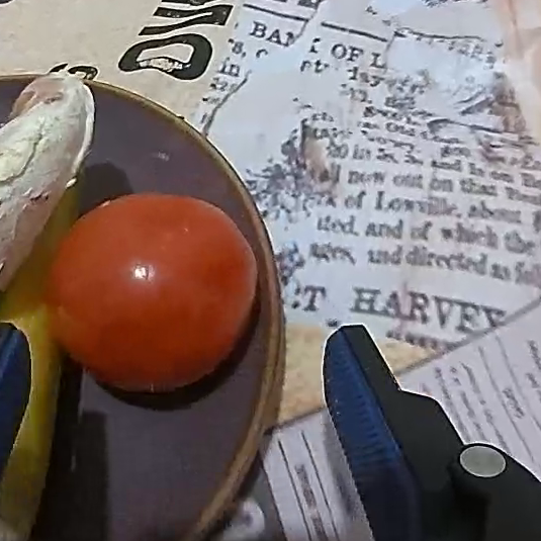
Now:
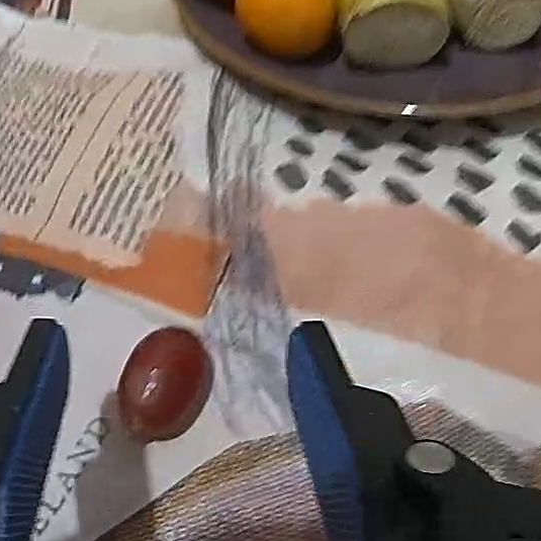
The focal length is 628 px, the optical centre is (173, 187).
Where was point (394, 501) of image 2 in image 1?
on the gripper
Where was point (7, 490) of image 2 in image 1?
on the gripper
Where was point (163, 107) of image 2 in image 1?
out of view
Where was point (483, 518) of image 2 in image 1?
on the gripper
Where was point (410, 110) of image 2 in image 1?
out of view
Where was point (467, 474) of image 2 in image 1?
on the gripper
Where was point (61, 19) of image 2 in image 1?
out of view
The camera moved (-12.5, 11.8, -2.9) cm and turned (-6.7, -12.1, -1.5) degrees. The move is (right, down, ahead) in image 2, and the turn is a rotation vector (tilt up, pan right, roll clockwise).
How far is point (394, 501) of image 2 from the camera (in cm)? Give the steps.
Same point in image 1: it moves with the camera, so can't triangulate
Estimated depth ≈ 7.2 cm
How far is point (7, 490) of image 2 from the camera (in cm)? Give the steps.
Same point in image 1: it moves with the camera, so can't triangulate
Estimated depth ≈ 7.6 cm
